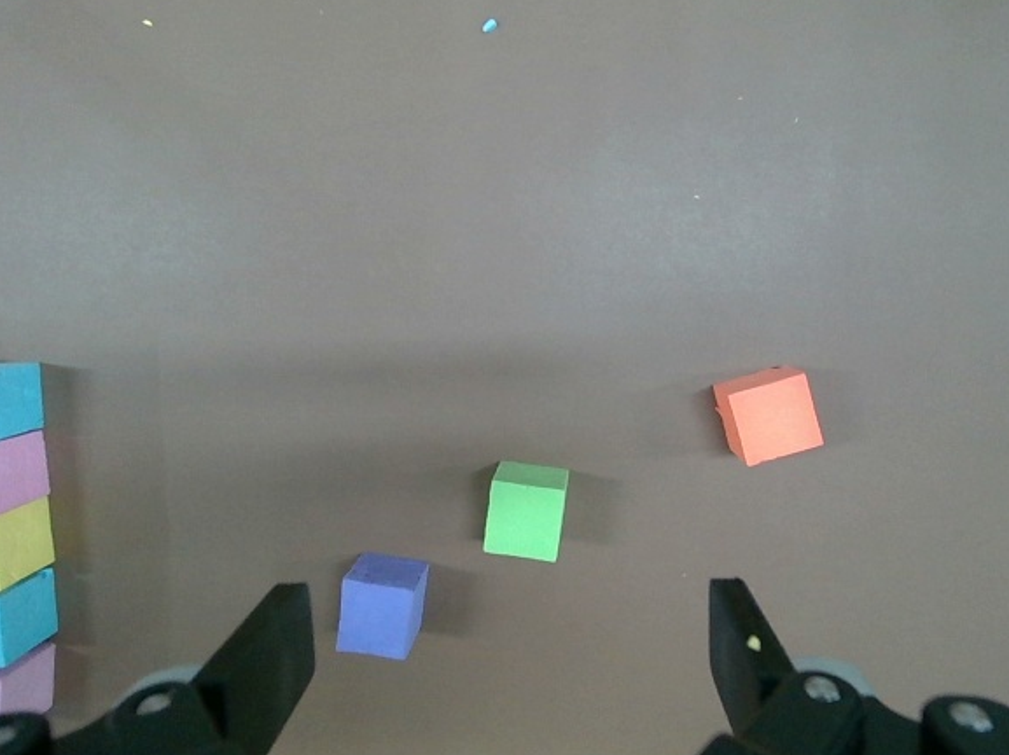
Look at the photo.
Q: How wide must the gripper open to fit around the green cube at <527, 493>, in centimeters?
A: approximately 5.6 centimeters
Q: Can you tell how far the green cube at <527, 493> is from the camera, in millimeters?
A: approximately 531 millimeters
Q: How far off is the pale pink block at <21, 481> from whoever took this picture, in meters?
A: approximately 0.577 meters
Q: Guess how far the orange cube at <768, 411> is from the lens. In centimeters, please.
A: approximately 51.6 centimeters
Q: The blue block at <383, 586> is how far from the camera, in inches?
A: approximately 21.4 inches
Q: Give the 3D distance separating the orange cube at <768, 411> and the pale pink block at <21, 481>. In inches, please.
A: approximately 24.7 inches
